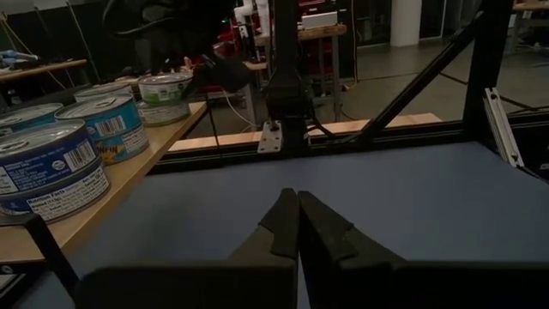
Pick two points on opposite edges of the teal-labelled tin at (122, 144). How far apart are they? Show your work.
Physical span ≈ 3.0 cm
Opposite edges: (119, 135), (127, 159)
Span in the image = √((127 - 119)² + (159 - 135)²) = 25 px
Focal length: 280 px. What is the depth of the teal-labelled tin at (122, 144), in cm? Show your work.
Depth = focal length · physical span / span in the image = 280 · 3.0 / 25 = 33.6 cm
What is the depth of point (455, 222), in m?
0.367
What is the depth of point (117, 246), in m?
0.420
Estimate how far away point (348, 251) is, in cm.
6.2
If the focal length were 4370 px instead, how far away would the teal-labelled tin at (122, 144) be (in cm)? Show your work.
Depth = focal length · physical span / span in the image = 4370 · 3.0 / 25 = 524.4 cm
